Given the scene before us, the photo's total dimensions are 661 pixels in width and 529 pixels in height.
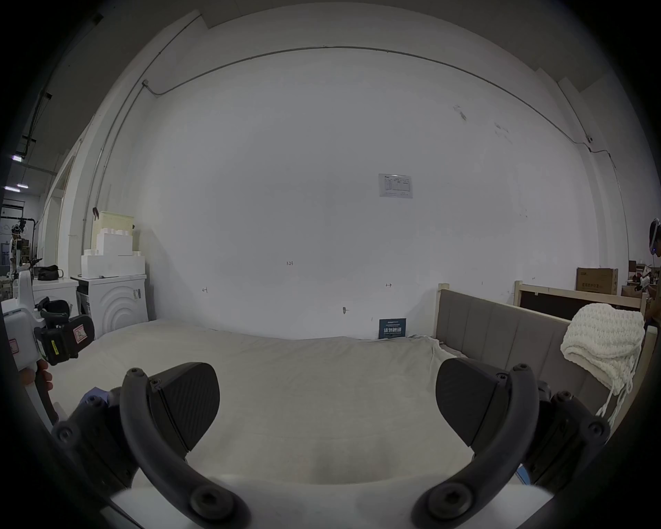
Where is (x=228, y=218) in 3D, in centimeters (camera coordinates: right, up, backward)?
(-69.3, 31.3, -119.6)

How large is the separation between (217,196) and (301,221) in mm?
663

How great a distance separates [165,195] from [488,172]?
2672mm

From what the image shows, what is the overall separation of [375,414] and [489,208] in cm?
153.7

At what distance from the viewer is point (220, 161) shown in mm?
1196

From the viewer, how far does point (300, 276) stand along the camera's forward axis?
3.881ft

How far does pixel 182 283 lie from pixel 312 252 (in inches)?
40.66

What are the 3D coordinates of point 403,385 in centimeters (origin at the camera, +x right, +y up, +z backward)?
(27.1, -44.8, -60.8)

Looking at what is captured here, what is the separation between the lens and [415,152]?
3.784 ft

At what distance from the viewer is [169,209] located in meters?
1.213

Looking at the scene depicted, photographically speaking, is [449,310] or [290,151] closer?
[449,310]

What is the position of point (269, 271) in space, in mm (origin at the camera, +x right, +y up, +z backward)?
(-384, -46, -1188)

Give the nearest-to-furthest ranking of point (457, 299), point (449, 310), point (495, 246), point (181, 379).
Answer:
point (181, 379) → point (457, 299) → point (449, 310) → point (495, 246)

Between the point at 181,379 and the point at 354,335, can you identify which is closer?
the point at 181,379

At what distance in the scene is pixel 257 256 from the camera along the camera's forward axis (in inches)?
46.87

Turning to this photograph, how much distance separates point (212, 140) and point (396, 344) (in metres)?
1.984

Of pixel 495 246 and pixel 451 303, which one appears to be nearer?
pixel 451 303

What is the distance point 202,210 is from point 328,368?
132.2cm

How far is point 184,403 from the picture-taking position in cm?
4.9

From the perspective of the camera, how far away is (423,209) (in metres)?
1.158

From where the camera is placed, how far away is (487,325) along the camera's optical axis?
59.3 cm

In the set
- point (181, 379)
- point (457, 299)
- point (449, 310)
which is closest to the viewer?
point (181, 379)

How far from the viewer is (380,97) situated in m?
1.158
